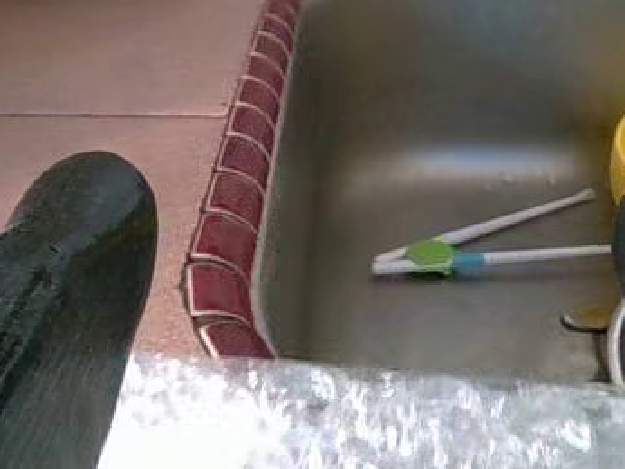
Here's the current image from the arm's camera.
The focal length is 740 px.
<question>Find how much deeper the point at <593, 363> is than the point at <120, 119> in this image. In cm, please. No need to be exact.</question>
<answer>11cm</answer>
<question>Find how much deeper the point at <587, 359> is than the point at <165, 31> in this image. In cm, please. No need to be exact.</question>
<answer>6cm</answer>
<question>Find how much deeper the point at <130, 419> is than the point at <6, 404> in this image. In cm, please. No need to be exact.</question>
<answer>5cm</answer>
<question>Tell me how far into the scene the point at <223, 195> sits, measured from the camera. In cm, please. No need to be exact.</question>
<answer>22cm</answer>
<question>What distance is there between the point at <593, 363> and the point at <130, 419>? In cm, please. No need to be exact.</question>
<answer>30cm</answer>
